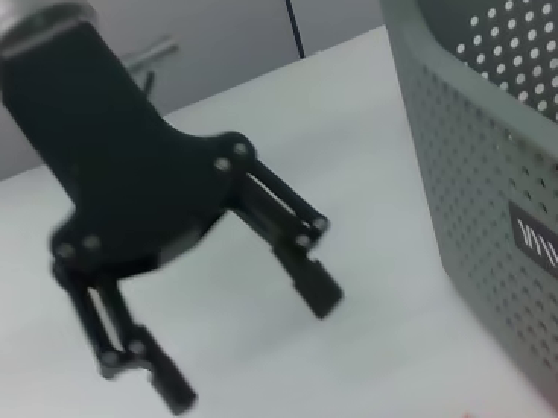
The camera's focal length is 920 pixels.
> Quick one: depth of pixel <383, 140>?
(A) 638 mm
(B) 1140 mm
(A) 638 mm
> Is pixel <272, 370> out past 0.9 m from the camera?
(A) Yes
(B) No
(B) No
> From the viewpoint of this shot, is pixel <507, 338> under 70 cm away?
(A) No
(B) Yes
(B) Yes
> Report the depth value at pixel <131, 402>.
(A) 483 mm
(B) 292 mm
(A) 483 mm
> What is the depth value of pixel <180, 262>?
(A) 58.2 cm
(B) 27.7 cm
(A) 58.2 cm
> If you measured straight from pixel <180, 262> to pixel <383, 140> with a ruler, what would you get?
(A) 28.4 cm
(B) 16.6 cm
(B) 16.6 cm
